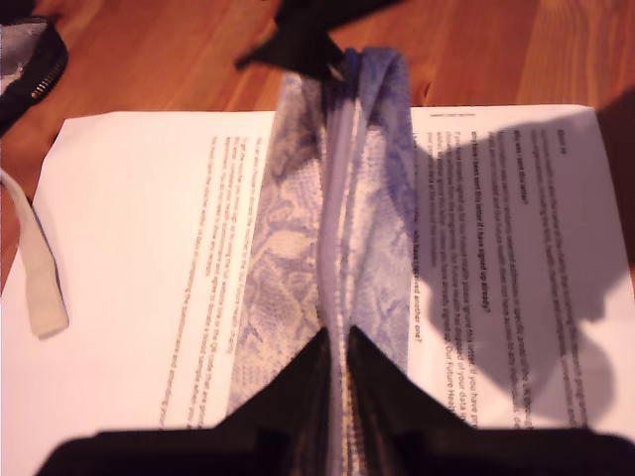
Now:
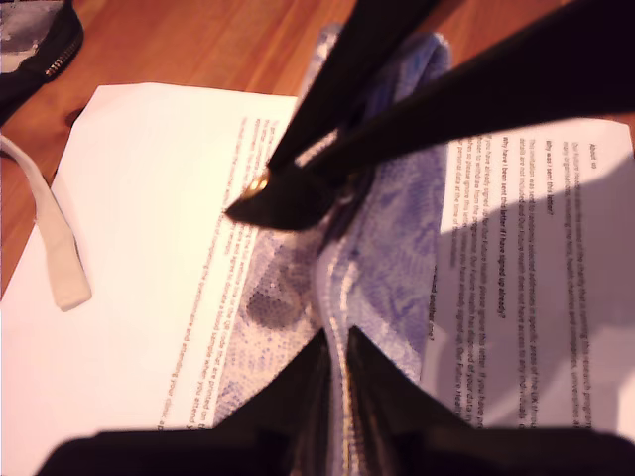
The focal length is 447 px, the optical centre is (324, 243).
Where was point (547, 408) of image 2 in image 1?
[538, 398]
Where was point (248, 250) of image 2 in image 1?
[229, 269]
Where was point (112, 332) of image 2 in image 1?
[96, 359]
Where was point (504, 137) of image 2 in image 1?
[472, 131]
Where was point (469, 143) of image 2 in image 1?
[439, 141]
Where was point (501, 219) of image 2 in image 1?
[477, 213]
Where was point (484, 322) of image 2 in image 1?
[470, 318]
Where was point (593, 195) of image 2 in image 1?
[566, 181]
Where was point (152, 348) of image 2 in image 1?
[137, 372]
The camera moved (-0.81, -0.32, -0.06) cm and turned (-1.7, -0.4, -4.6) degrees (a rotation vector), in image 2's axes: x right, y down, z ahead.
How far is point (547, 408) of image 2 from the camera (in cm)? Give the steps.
In image 1: (538, 398)
Lens distortion: small
With the camera's turn undone = (538, 398) rotated by (1.7, 0.4, 4.6) degrees = (527, 400)
Shift in x = 527 - 547 = -20 px
Pixels from centre = 527 - 324 = 203 px
Depth = (focal length × move right - pixels from centre × move ahead) / shift = (447 × (-0.81) - 203 × (-0.06)) / (-20) = (-362.07 - (-12.18)) / (-20) = -349.89 / (-20) = 17.5 cm
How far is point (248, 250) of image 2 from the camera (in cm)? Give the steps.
In image 1: (229, 269)
Lens distortion: small
With the camera's turn undone = (229, 269) rotated by (1.7, 0.4, 4.6) degrees = (231, 248)
Shift in x = 231 - 248 = -17 px
Pixels from centre = 231 - 324 = -93 px
Depth = (focal length × move right - pixels from centre × move ahead) / shift = (447 × (-0.81) - (-93) × (-0.06)) / (-17) = (-362.07 - 5.58) / (-17) = -367.65 / (-17) = 21.6 cm
